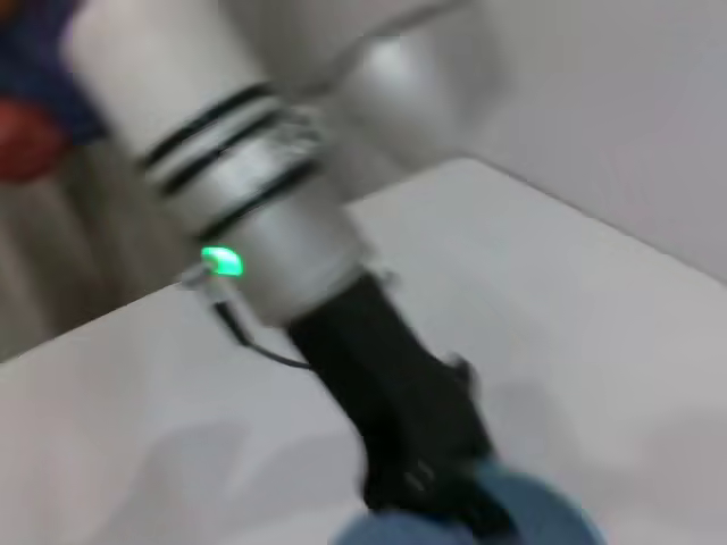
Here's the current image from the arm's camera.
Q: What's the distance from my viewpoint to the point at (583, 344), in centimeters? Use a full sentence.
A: Along the camera's viewing axis, the point at (583, 344) is 51.6 cm out.
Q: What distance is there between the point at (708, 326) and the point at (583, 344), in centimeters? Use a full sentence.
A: The segment joining the point at (708, 326) and the point at (583, 344) has a length of 8.8 cm.
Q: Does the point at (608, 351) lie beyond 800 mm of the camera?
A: no
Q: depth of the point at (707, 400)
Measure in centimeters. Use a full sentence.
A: The point at (707, 400) has a depth from the camera of 44.8 cm.
